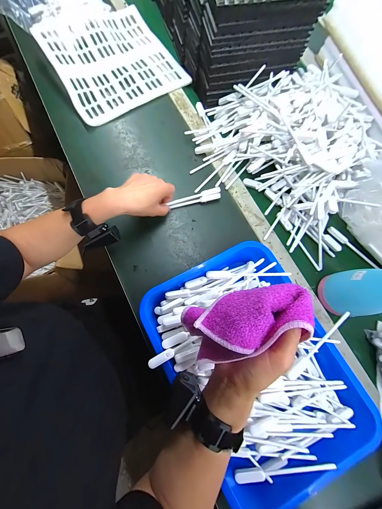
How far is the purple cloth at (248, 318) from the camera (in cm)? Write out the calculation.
Edge pixels: (190, 334), (309, 293)
Real size ≈ 15.3 cm
Size in the image = sqrt((309 - 190)^2 + (334 - 293)^2) = 126 px
Focal length ≈ 210 px
Distance = focal length * real size / size in the image = 210 * 15.3 / 126 = 25.5 cm
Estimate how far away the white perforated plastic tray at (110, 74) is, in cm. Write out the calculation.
Edge pixels: (43, 20), (103, 125)
Real size ≈ 31.0 cm
Size in the image = sqrt((103 - 43)^2 + (125 - 20)^2) = 121 px
Distance = focal length * real size / size in the image = 210 * 31.0 / 121 = 53.8 cm
